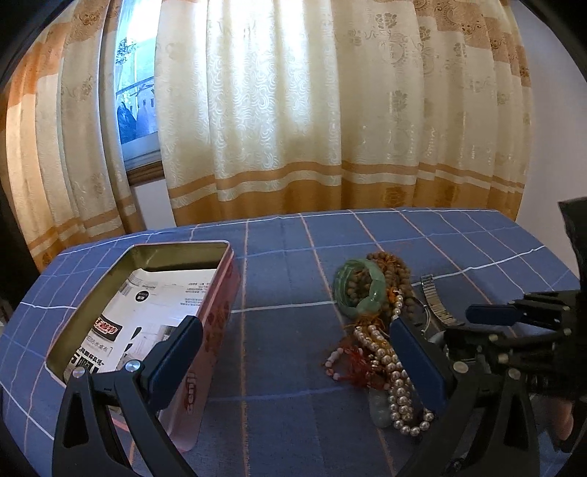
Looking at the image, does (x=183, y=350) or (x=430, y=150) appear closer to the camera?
(x=183, y=350)

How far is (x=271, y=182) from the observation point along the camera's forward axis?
2.126 feet

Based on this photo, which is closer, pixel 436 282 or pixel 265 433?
pixel 265 433

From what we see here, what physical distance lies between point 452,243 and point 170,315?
1.304 feet

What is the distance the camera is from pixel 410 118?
57.4 cm

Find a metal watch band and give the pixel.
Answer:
[437, 303]

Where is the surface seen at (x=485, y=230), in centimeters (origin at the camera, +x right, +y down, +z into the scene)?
(37.8, -4.4, 32.8)

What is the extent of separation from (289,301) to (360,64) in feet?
2.387

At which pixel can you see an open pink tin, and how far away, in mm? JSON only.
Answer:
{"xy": [217, 319], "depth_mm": 176}

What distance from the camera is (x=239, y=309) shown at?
215 mm

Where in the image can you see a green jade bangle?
(361, 286)

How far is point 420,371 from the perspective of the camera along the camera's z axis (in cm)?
6.8

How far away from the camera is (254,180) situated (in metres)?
0.644

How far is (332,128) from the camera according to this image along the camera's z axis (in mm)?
584

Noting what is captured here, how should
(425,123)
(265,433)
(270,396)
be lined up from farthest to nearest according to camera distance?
(425,123) → (270,396) → (265,433)

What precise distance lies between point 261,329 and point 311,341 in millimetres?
46

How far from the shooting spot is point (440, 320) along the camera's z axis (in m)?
0.179

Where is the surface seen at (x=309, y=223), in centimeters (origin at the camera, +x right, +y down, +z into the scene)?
(2.1, -4.7, 35.1)

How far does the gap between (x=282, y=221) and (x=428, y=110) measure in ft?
2.458

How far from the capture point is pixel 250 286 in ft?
0.794
